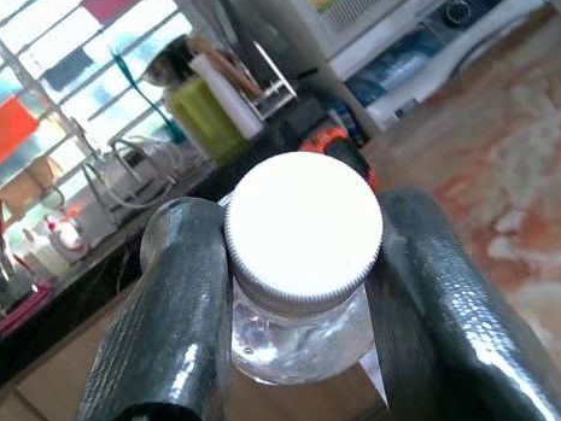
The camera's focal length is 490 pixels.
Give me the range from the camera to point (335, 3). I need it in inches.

I'd say 39.9 inches.

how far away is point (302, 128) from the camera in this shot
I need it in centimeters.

I'd say 114.5 centimeters.

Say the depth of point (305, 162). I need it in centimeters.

Close to 9.4 centimeters.

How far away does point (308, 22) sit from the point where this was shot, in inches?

It's about 39.9 inches away.

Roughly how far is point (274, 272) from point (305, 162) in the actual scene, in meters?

About 0.023 meters, straight-line.

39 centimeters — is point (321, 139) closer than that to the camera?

Nope.

